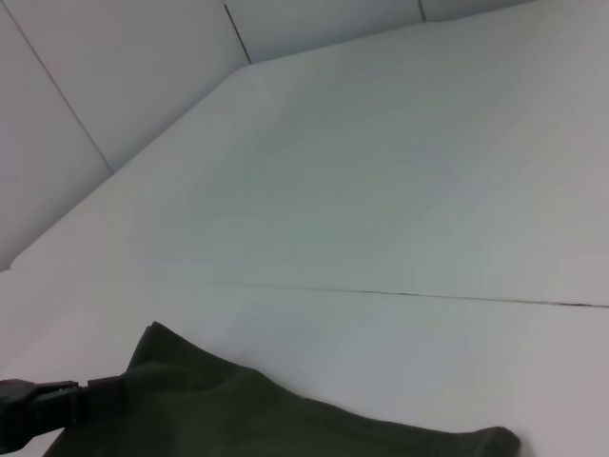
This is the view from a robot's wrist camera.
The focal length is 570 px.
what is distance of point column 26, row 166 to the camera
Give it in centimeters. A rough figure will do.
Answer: 82 cm
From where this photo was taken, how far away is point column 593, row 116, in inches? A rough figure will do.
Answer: 20 in
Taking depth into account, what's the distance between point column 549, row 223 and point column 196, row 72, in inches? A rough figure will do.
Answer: 31 in
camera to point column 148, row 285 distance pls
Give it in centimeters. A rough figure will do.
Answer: 58 cm
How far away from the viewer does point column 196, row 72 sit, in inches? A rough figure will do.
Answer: 42 in
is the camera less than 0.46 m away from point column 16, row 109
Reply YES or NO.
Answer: NO
